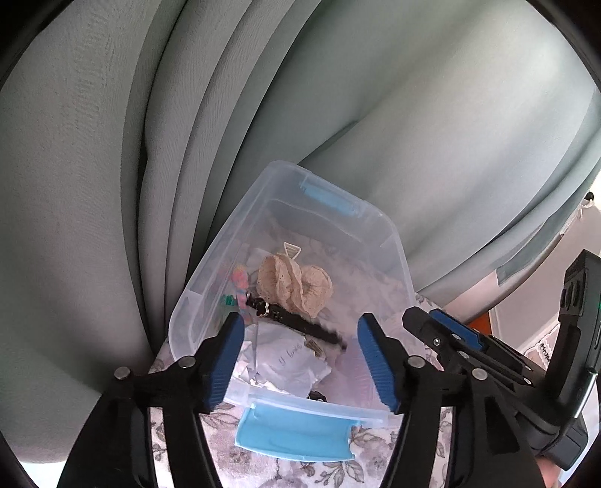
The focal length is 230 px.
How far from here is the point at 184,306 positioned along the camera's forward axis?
4.57 inches

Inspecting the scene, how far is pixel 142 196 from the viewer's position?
6.27 inches

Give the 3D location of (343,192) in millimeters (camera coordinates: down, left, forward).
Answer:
(-98, -66, 332)

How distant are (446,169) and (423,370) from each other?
37.6cm

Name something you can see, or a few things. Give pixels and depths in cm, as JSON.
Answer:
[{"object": "pale green curtain", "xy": [431, 124], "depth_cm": 26.3}]

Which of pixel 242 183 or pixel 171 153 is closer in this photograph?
pixel 171 153

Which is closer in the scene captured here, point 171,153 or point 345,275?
point 171,153

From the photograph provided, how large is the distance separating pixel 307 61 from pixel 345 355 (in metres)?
0.455

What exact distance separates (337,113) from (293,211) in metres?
0.180

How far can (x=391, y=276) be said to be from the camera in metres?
0.273

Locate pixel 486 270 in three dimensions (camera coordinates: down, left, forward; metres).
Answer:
(0.031, -0.454, 0.423)

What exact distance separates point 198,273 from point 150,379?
77 millimetres

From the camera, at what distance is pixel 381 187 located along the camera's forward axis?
36.5 centimetres

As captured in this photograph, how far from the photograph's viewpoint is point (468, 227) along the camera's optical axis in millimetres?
349

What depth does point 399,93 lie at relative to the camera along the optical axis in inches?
10.02

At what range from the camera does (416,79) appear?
8.97 inches

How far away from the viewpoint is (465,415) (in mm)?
42

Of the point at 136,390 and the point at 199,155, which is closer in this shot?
the point at 136,390
